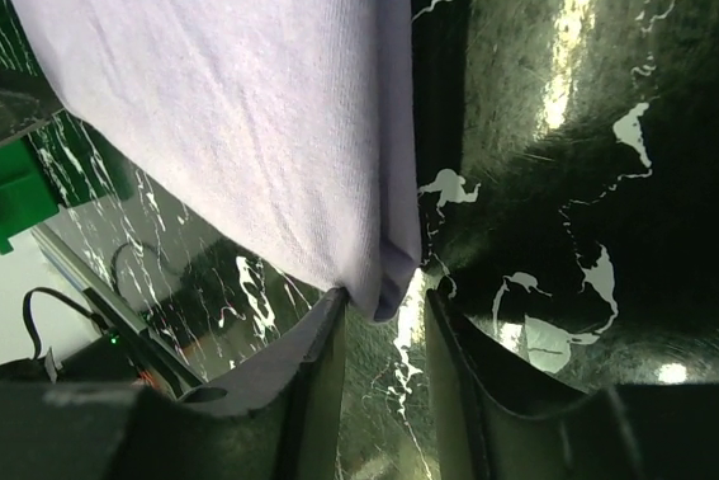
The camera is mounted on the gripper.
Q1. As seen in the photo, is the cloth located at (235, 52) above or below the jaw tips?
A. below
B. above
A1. B

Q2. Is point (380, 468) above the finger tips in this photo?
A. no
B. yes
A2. A

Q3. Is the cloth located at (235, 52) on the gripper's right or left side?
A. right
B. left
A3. B

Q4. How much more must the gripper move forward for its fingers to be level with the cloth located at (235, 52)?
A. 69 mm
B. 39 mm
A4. B

